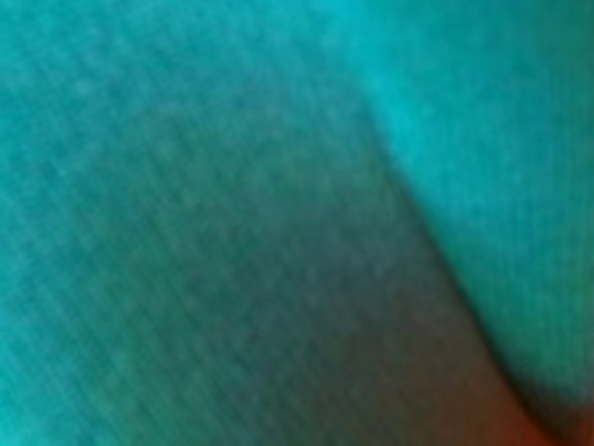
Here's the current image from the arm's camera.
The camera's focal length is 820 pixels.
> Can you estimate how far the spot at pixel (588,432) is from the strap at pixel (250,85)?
3.7 centimetres
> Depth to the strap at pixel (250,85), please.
5.3 centimetres from the camera.
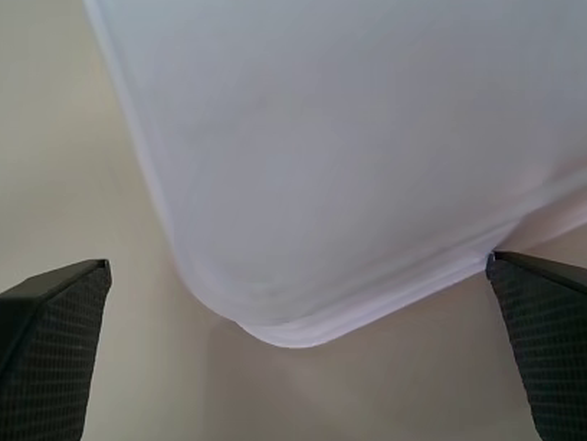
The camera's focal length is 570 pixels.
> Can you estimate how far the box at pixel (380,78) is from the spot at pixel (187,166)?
3.7 centimetres
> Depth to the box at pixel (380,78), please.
10.0 centimetres from the camera.
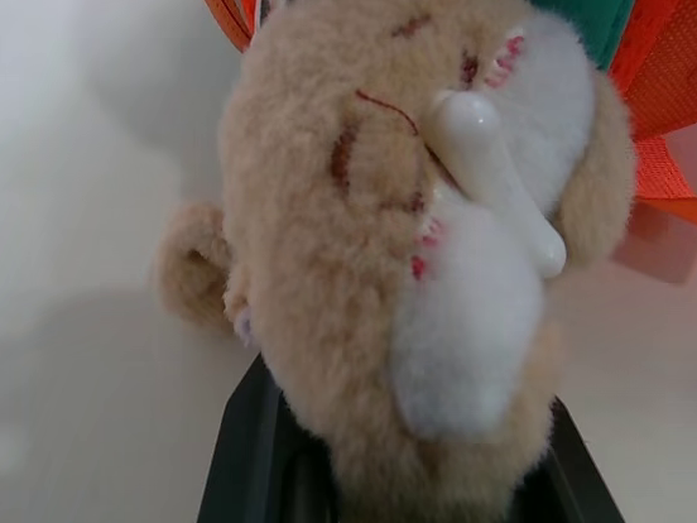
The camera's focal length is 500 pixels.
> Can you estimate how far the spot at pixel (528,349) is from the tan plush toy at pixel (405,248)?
1.9 centimetres
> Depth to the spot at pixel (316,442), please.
6.1 centimetres from the camera.
